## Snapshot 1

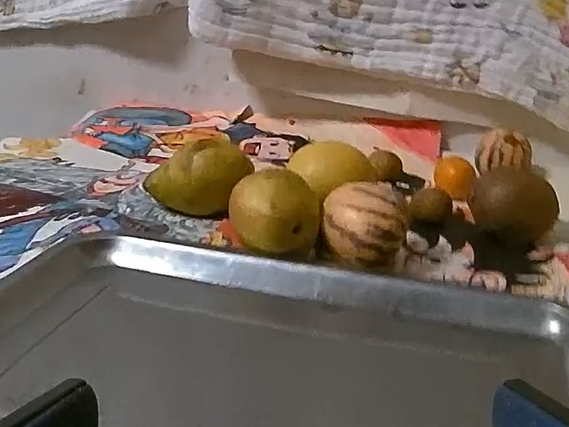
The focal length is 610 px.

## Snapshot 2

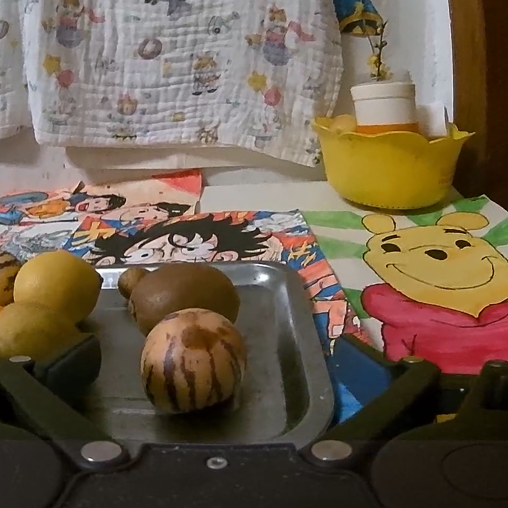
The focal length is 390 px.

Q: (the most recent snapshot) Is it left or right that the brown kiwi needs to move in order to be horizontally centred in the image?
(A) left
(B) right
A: B
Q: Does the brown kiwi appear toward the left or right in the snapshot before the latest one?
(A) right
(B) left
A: A
